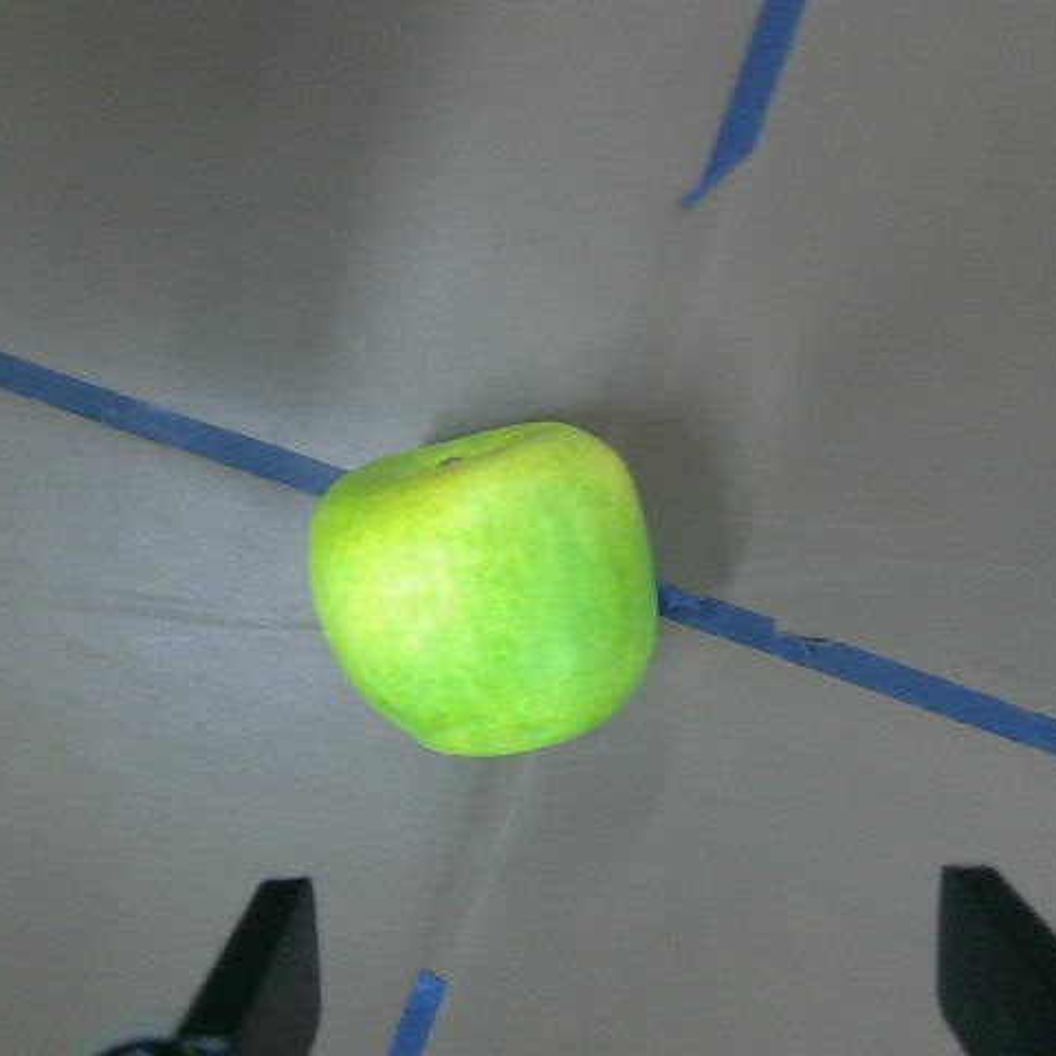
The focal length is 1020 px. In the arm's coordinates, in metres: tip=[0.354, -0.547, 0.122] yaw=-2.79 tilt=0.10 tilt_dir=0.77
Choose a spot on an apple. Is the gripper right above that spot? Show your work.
Apple: at (485, 595)
Spot straight below the gripper: (631, 674)
Gap right in the picture ≈ -0.029 m
Gap up in the picture ≈ 0.037 m
Picture right, in the arm's axes = (cos(yaw), sin(yaw)) = (cos(-2.79), sin(-2.79)) = (-0.939, -0.344)
Picture up, in the arm's axes = (-sin(yaw), cos(yaw)) = (0.344, -0.939)
Move = gap right × picture right + gap up × picture up = -0.029 × (-0.939, -0.344) + 0.037 × (0.344, -0.939) = (0.040, -0.025) m
New position = tip + move = (0.354, -0.547) + (0.040, -0.025) = (0.394, -0.572) m
Length of the move = √(0.040² + (-0.025)²) = 0.047 m
Lined up (within 0.02 m)? 0.047 ≥ 0.02, so no
